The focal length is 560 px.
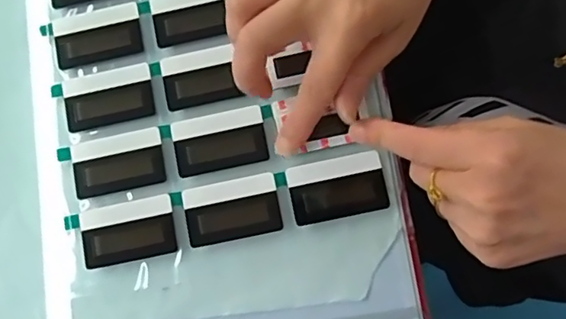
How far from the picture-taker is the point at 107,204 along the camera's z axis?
0.324 meters

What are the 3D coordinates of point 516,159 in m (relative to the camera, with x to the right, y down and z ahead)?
(0.110, 0.000, 0.262)

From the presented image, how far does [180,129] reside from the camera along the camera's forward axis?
0.329 metres

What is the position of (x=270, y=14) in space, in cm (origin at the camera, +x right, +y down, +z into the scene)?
(-0.6, -7.3, 28.1)

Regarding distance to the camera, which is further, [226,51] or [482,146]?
[226,51]

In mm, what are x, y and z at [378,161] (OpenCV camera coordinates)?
(55, 1, 318)

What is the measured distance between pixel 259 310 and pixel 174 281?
0.051 m

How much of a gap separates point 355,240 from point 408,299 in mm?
44

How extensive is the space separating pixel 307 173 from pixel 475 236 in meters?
0.097

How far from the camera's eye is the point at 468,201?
0.275m

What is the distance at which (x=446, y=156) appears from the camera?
0.277 meters

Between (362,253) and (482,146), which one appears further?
(362,253)

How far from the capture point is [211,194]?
322mm

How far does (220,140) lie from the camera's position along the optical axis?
0.327 metres

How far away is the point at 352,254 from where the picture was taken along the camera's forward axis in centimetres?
31.5

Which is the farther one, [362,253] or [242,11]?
[362,253]

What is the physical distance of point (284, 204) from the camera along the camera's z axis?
31.7 centimetres

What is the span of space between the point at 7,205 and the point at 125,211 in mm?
78

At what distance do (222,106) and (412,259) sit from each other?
142 millimetres

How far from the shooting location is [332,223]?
1.029 feet

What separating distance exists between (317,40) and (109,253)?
168mm
